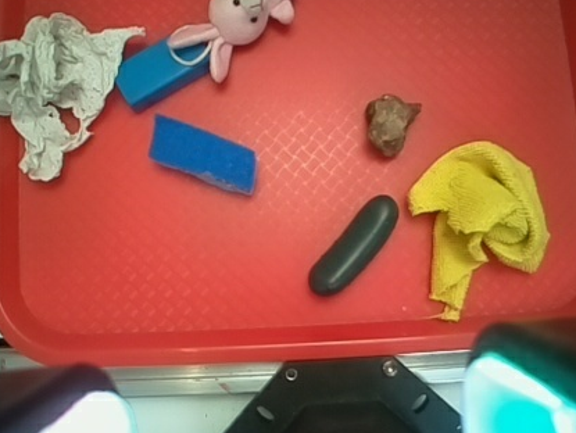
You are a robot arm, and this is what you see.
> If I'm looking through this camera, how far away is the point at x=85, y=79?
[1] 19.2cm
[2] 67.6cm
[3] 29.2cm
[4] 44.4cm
[3] 29.2cm
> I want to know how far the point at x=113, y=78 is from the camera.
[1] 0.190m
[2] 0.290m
[2] 0.290m
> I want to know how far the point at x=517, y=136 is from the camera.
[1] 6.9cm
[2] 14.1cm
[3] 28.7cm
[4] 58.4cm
[3] 28.7cm
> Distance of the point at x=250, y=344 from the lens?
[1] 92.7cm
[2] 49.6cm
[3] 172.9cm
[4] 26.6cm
[4] 26.6cm
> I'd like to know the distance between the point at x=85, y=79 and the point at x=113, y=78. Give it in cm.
1.9cm.
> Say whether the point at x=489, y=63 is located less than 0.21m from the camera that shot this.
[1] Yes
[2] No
[2] No
